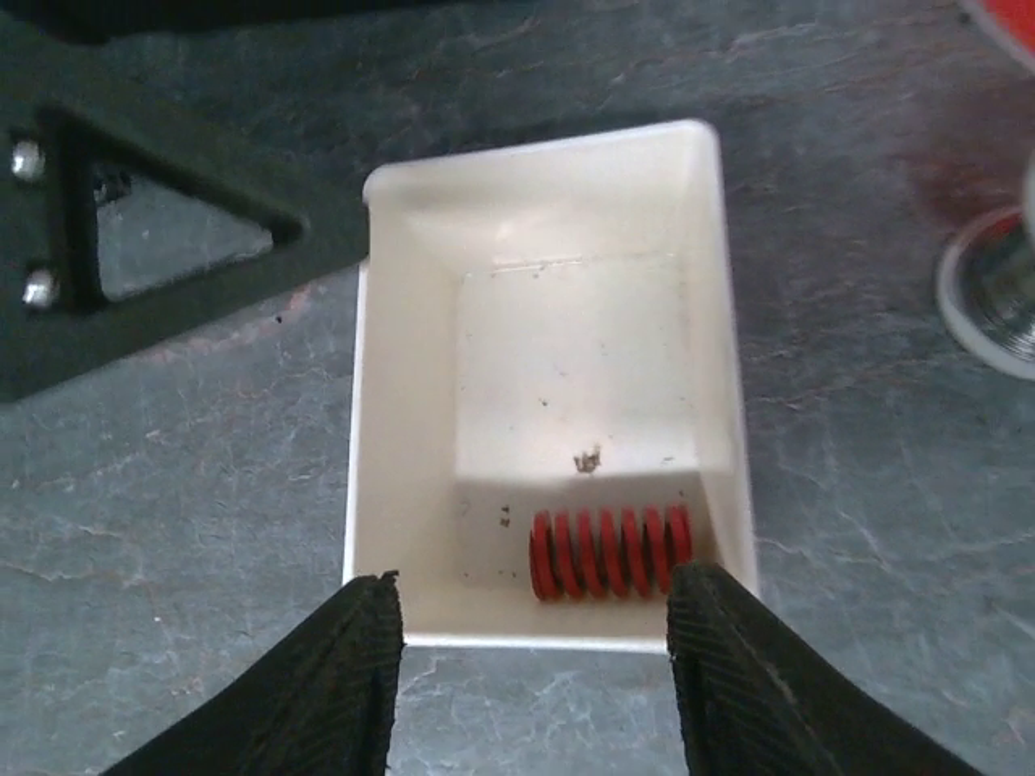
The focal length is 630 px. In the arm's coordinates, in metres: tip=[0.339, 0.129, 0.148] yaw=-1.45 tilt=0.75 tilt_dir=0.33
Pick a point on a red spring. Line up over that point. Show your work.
Red spring: pixel (634, 553)
Going straight down, the gripper lands at: (592, 576)
Error right in the image ≈ 0.013 m
Error up in the image ≈ 0.006 m
Image right, in the arm's axes = (cos(yaw), sin(yaw)) = (cos(-1.45), sin(-1.45)) = (0.121, -0.993)
Image up, in the arm's axes = (-sin(yaw), cos(yaw)) = (0.993, 0.121)
Move = error right × image right + error up × image up = 0.013 × (0.121, -0.993) + 0.006 × (0.993, 0.121) = (0.008, -0.012) m
New position = tip + move = (0.339, 0.129) + (0.008, -0.012) = (0.347, 0.117) m
Length of the move = √(0.008² + (-0.012)²) = 0.014 m
Lined up before the move (within 0.02 m)? 0.014 < 0.02, so yes
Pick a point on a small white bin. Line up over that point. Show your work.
Small white bin: pixel (547, 307)
Going straight down, the gripper lands at: (592, 576)
Error right in the image ≈ -0.017 m
Error up in the image ≈ 0.100 m
Image right, in the arm's axes = (cos(yaw), sin(yaw)) = (cos(-1.45), sin(-1.45)) = (0.121, -0.993)
Image up, in the arm's axes = (-sin(yaw), cos(yaw)) = (0.993, 0.121)
Move = error right × image right + error up × image up = -0.017 × (0.121, -0.993) + 0.100 × (0.993, 0.121) = (0.097, 0.029) m
New position = tip + move = (0.339, 0.129) + (0.097, 0.029) = (0.436, 0.158) m
Length of the move = √(0.097² + 0.029²) = 0.101 m
Lined up before the move (within 0.02 m)? 0.101 ≥ 0.02, so no
